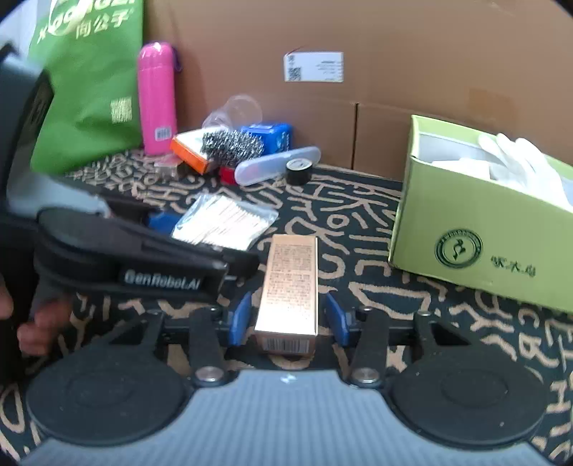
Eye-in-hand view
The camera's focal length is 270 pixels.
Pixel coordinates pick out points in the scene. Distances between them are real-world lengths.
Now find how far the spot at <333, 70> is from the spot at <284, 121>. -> 10.2 centimetres
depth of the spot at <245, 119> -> 36.2 centimetres
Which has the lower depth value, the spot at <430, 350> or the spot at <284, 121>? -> the spot at <430, 350>
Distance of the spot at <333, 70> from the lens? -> 27.4 centimetres
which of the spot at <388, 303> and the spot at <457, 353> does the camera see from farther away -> the spot at <388, 303>
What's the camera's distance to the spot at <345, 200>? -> 28.3 centimetres
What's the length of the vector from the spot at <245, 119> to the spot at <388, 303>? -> 32.4 centimetres
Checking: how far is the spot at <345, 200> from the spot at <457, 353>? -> 23.6 centimetres
